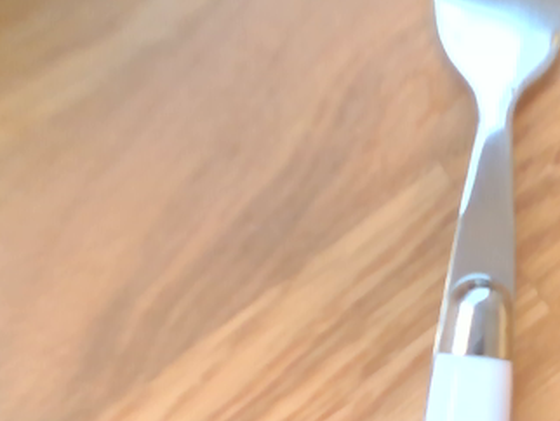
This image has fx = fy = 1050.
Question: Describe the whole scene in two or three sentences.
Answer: A metal utensil, probably a fork, with a white handle lies along the right side of a brown wooden surface. Its head is cut off by the top of the photo and its handle by the bottom. The rest of the surface is empty, and the picture is rather blurry.

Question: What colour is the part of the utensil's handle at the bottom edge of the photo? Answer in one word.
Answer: White

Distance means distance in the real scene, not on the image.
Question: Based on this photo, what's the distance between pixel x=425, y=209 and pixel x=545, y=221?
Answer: Somewhere around 0.022 metres.

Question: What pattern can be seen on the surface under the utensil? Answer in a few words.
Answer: Diagonal wood grain

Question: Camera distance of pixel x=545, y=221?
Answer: It's about 0.192 metres away.

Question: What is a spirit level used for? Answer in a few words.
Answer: Checking if a surface is level

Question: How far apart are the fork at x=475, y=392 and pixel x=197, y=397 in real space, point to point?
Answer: About 0.050 metres, straight-line.

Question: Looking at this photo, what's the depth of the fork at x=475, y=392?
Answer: Maybe 0.174 metres.

